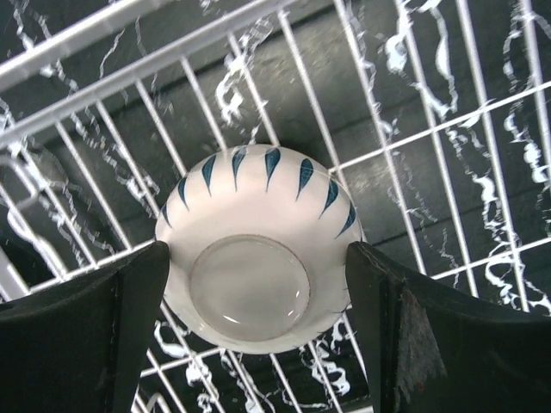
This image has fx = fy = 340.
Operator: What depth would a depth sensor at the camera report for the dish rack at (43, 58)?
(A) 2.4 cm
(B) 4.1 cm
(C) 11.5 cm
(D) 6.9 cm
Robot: (C)
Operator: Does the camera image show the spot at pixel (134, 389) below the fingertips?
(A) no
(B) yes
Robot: (B)
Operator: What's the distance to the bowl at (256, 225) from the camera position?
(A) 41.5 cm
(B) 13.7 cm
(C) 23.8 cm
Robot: (B)
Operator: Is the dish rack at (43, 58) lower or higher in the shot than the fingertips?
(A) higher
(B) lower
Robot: (A)
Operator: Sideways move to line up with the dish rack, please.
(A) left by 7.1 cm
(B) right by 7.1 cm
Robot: (A)
